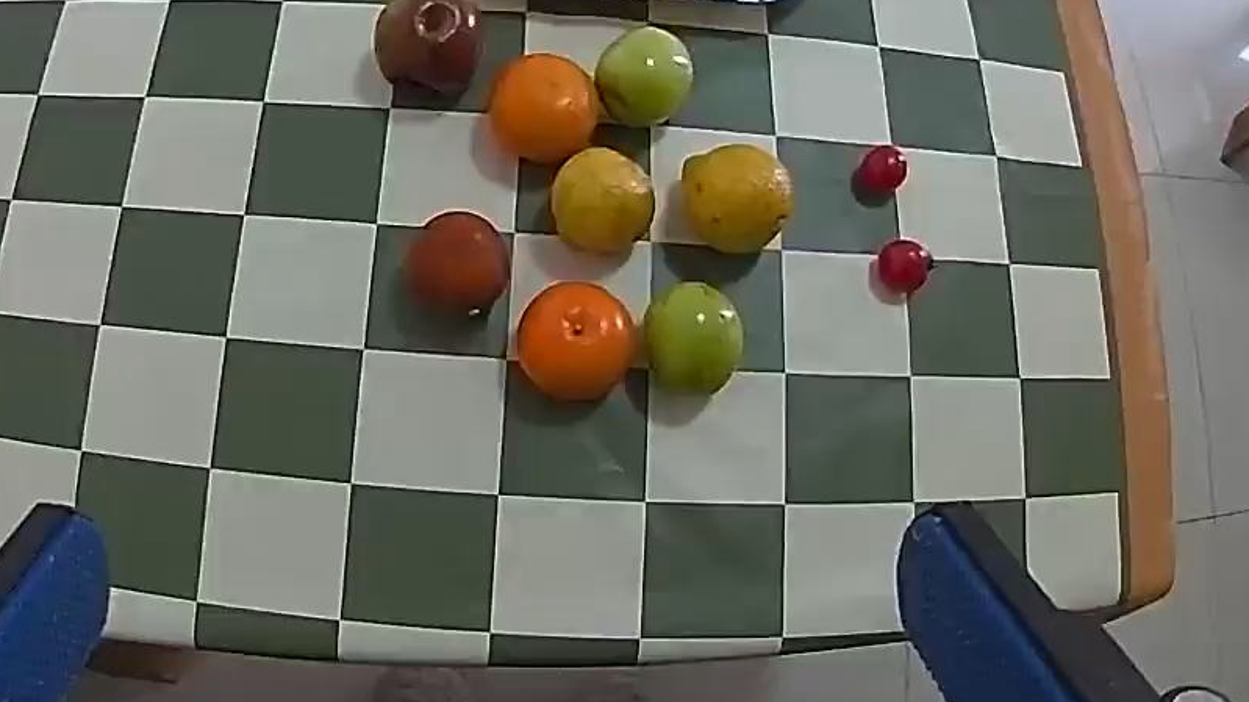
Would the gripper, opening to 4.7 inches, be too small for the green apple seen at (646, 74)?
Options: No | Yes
No
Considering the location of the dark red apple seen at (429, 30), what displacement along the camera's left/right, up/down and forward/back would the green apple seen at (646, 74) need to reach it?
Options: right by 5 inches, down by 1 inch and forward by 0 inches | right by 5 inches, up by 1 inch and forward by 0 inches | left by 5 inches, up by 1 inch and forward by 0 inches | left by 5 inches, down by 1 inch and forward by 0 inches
left by 5 inches, up by 1 inch and forward by 0 inches
